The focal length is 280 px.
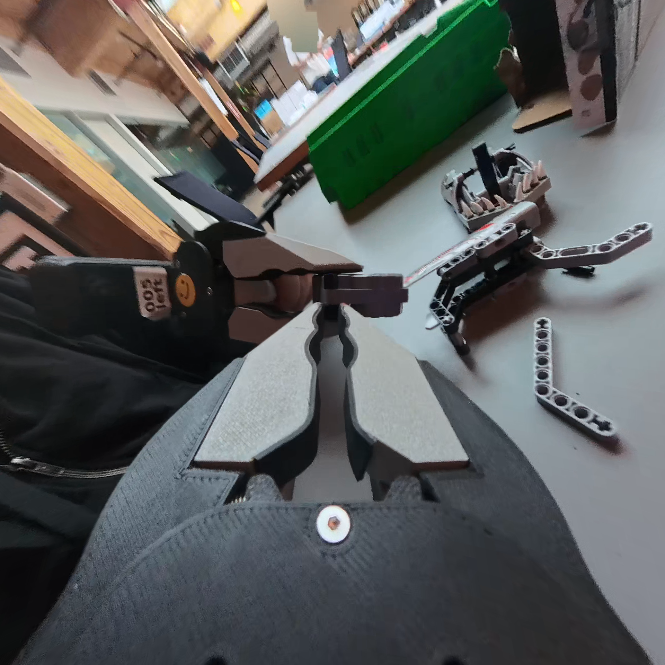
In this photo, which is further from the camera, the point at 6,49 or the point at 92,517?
the point at 6,49

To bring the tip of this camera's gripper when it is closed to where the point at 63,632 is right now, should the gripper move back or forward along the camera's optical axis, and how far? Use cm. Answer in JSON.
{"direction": "back", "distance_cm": 11.2}

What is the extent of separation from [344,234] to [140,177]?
15.459 ft

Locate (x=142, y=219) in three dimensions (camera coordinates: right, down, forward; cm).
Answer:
(-59.7, -35.5, 87.8)

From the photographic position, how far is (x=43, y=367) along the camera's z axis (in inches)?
10.12

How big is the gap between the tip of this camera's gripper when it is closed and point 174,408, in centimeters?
22.9

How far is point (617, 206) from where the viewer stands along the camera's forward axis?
17.4 cm

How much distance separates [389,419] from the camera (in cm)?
7.4

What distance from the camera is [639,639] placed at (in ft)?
0.270

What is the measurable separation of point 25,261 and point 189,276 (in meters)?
0.682

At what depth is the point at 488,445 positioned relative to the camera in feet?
0.223

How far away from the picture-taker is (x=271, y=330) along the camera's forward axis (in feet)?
0.601

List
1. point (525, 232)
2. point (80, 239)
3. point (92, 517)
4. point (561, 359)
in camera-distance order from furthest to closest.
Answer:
point (80, 239) > point (92, 517) > point (525, 232) > point (561, 359)

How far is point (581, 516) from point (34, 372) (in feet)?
1.283

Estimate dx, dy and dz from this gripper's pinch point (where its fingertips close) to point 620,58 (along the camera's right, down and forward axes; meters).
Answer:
(0.218, -0.193, 0.058)

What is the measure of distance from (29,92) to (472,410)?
488.7 centimetres

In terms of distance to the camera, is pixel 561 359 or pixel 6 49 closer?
pixel 561 359

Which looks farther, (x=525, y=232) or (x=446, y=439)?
(x=525, y=232)

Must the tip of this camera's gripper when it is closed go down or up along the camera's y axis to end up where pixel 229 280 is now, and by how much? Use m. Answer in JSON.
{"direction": "up", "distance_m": 0.025}

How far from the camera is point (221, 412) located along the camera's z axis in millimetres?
76

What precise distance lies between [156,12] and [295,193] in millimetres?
6157

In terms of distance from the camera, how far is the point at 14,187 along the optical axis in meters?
0.678

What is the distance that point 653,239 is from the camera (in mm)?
149

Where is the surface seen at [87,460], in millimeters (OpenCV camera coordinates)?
(-208, 108, 236)

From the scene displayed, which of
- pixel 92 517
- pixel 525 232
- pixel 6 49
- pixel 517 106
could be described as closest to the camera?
pixel 525 232

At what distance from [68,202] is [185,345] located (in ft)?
2.479

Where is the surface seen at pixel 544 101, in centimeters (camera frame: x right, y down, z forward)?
(22.6, -24.7, 29.8)
